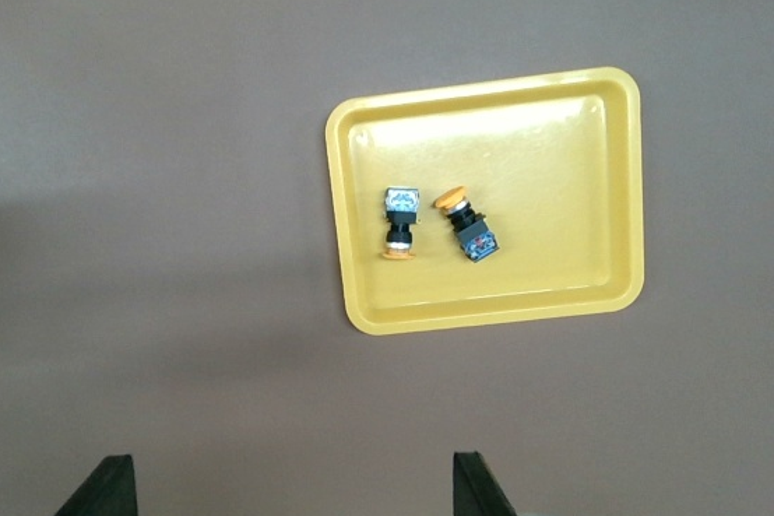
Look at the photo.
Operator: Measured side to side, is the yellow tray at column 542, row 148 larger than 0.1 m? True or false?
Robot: True.
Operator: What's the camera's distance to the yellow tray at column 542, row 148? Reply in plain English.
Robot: The depth of the yellow tray at column 542, row 148 is 0.605 m.
